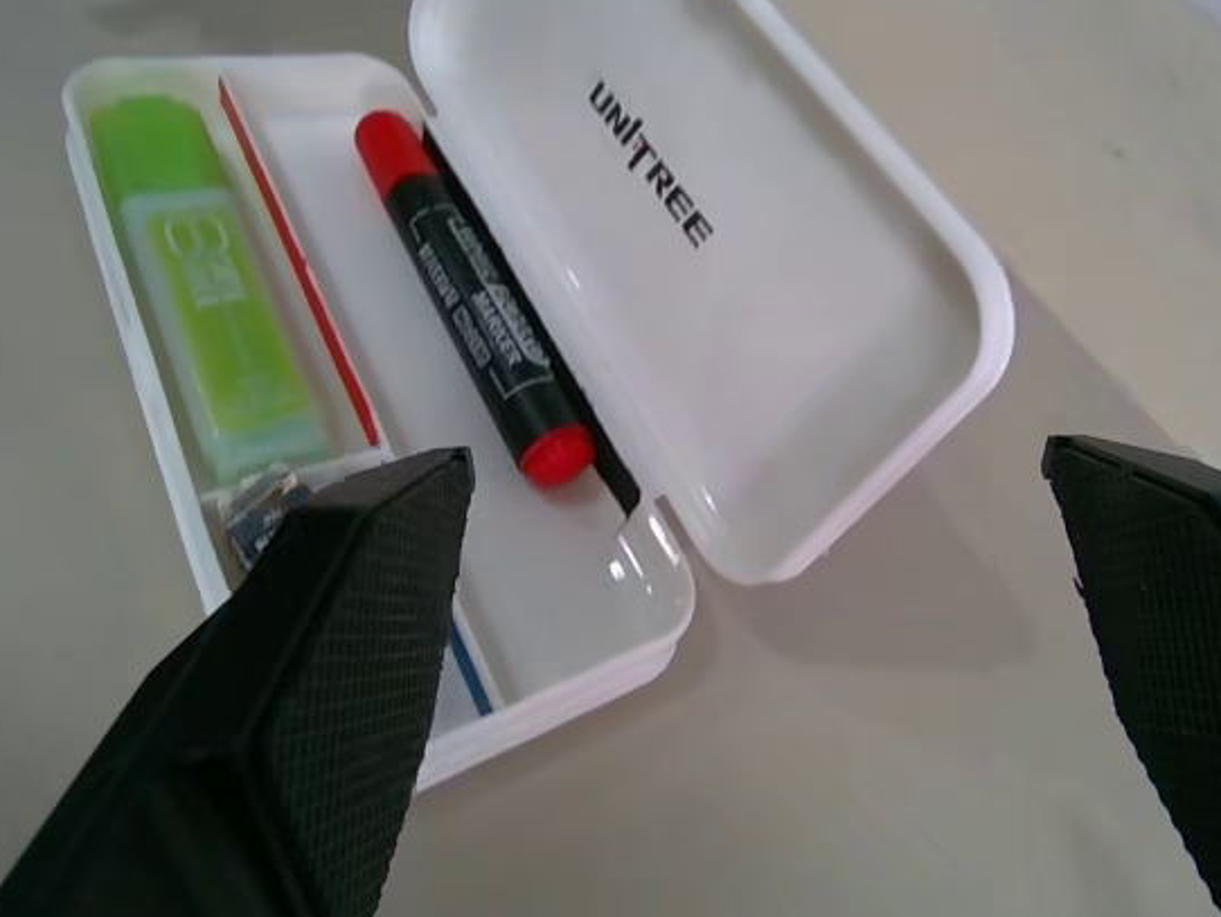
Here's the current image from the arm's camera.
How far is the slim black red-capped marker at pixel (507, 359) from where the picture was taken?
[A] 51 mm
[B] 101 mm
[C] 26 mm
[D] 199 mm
[D] 199 mm
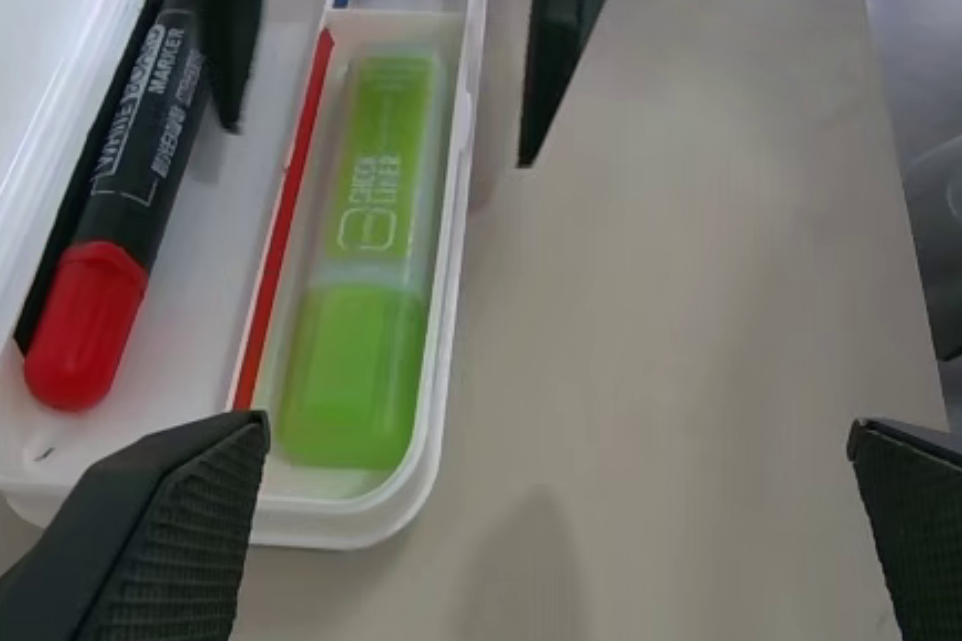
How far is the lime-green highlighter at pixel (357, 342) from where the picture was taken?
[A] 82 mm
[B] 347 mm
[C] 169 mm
[C] 169 mm
